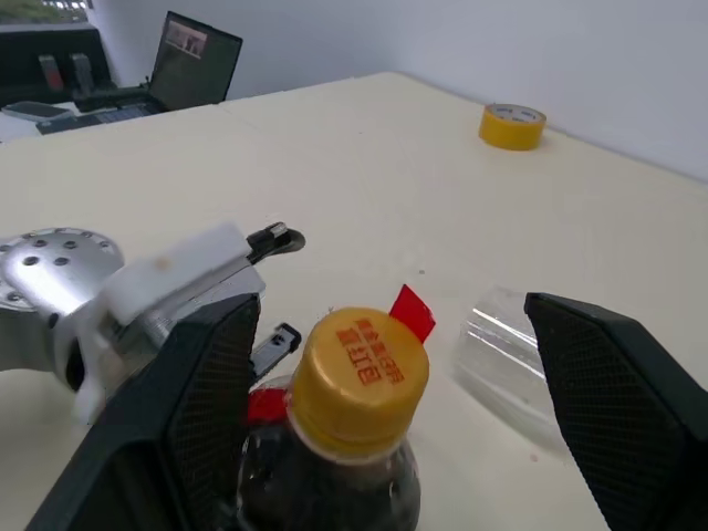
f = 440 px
**Question:** Between saying the tape roll located at (510, 126) is on the photo's right and saying it is on the photo's left, which is the mistake, the first or the second?
**Answer:** the second

**Question:** If you cropped inward from the left edge of this photo, which would be cut off first, the tape roll located at (510, 126) or the yellow cap located at (360, 381)?
**Answer:** the yellow cap

**Question:** If the lens is focused on the tape roll located at (510, 126), should I tell the photographer to turn the focus farther or nearer to sharpen the yellow cap located at (360, 381)?
**Answer:** nearer

**Question:** If a lidar swept both from the same distance, which of the tape roll located at (510, 126) or the yellow cap located at (360, 381) would it hit with fewer beams?
**Answer:** the yellow cap

**Question:** Comparing the tape roll located at (510, 126) with the yellow cap located at (360, 381), is it an error to call the tape roll located at (510, 126) the smaller one?
**Answer:** yes

